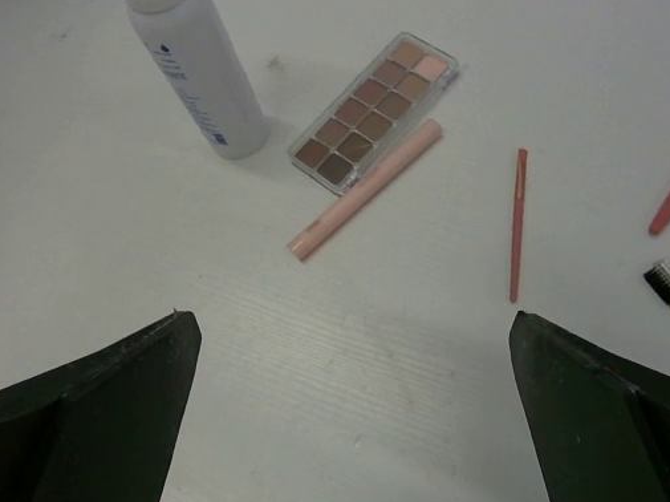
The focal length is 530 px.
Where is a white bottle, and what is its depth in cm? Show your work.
Position in the image: (191, 55)
Endpoints: (153, 59), (223, 24)
Apparent size = sqrt((223 - 153)^2 + (59 - 24)^2) = 78 px
Physical size: about 4.2 cm
Depth = focal length * physical size / apparent size = 530 * 4.2 / 78 = 28.5 cm
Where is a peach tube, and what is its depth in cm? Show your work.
Position in the image: (364, 189)
Endpoints: (293, 255), (438, 124)
Apparent size = sqrt((438 - 293)^2 + (255 - 124)^2) = 195 px
Physical size: about 12.9 cm
Depth = focal length * physical size / apparent size = 530 * 12.9 / 195 = 35.1 cm
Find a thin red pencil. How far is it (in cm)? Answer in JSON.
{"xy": [518, 225], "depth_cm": 32.2}
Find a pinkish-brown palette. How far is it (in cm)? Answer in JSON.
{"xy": [376, 113], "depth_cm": 36.2}
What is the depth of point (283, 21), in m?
0.409
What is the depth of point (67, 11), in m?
0.444
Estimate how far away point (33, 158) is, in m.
0.389
